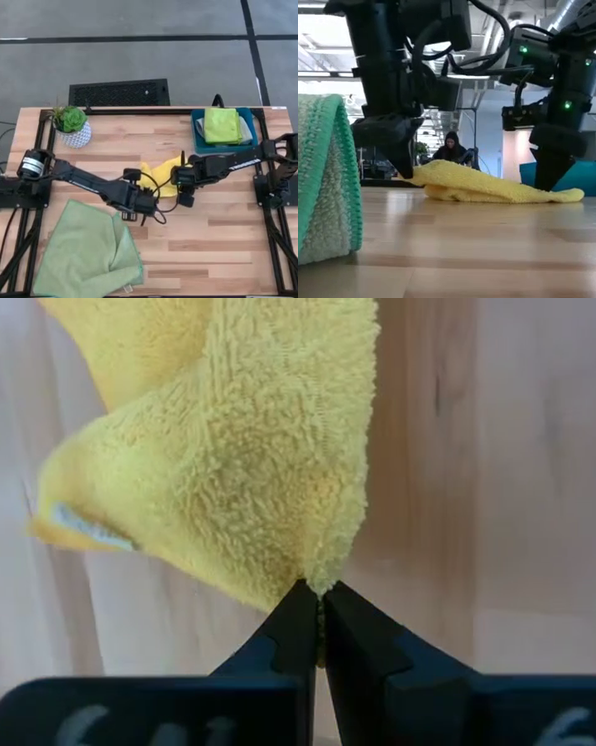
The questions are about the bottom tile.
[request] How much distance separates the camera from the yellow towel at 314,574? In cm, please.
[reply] approximately 10.2 cm
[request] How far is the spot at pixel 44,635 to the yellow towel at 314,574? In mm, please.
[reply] approximately 198 mm
